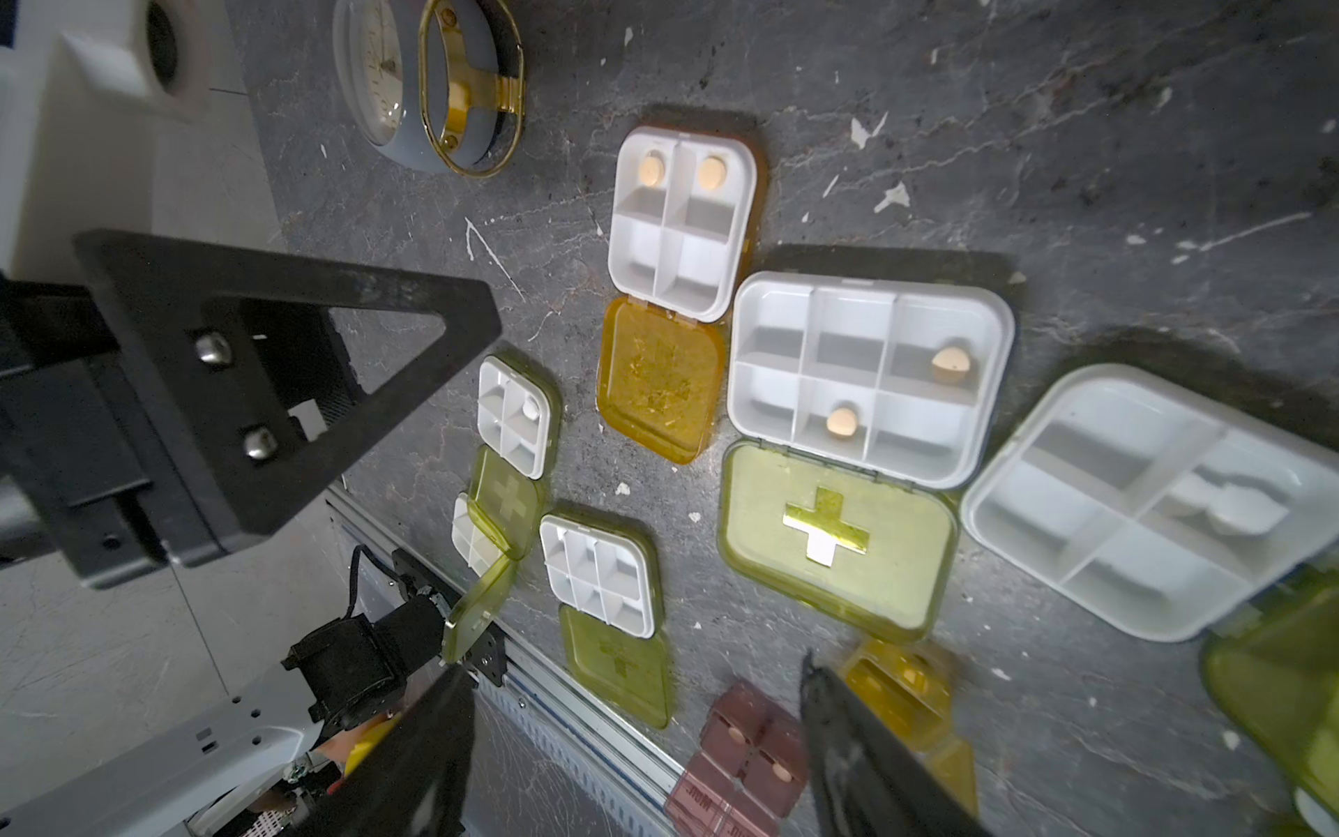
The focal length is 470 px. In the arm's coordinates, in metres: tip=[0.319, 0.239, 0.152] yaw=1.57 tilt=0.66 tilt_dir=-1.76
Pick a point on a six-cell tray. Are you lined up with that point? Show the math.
Six-cell tray: at (834, 344)
Going straight down, the gripper lands at: (838, 461)
Offset right in the picture ≈ -0.008 m
Offset up in the picture ≈ 0.045 m
Picture right, in the arm's axes = (cos(yaw), sin(yaw)) = (cos(1.57), sin(1.57)) = (0.001, 1.000)
Picture up, in the arm's axes = (-sin(yaw), cos(yaw)) = (-1.000, 0.001)
Move = offset right · picture right + offset up · picture up = -0.008 · (0.001, 1.000) + 0.045 · (-1.000, 0.001) = (-0.045, -0.008) m
New position = tip + move = (0.319, 0.239) + (-0.045, -0.008) = (0.274, 0.231) m
Distance to move = √((-0.045)² + (-0.008)²) = 0.046 m
Lined up (within 0.02 m)? 0.046 ≥ 0.02, so no
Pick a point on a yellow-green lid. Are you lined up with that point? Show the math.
Yellow-green lid: at (806, 513)
Going straight down, the gripper lands at: (838, 461)
Offset right in the picture ≈ -0.015 m
Offset up in the picture ≈ -0.034 m
Picture right, in the arm's axes = (cos(yaw), sin(yaw)) = (cos(1.57), sin(1.57)) = (0.001, 1.000)
Picture up, in the arm's axes = (-sin(yaw), cos(yaw)) = (-1.000, 0.001)
Move = offset right · picture right + offset up · picture up = -0.015 · (0.001, 1.000) + (-0.034) · (-1.000, 0.001) = (0.034, -0.015) m
New position = tip + move = (0.319, 0.239) + (0.034, -0.015) = (0.353, 0.224) m
Distance to move = √(0.034² + (-0.015)²) = 0.037 m
Lined up (within 0.02 m)? 0.037 ≥ 0.02, so no
